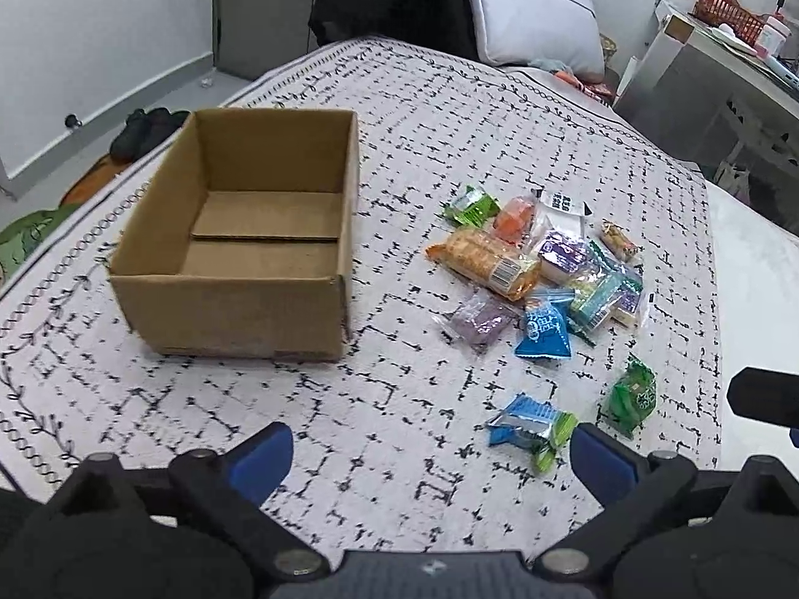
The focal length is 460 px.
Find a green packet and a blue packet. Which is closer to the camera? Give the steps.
Green packet: pixel (472, 207), depth ≈ 43.4 cm
Blue packet: pixel (547, 337), depth ≈ 34.6 cm
Depths: 34.6 < 43.4
Closer: blue packet
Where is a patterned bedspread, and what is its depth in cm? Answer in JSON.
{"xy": [53, 381], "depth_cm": 27.0}
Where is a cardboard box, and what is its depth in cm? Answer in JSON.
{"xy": [233, 257], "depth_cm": 36.9}
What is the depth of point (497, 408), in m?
0.33
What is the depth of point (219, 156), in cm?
38.2
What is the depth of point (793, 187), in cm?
84.0
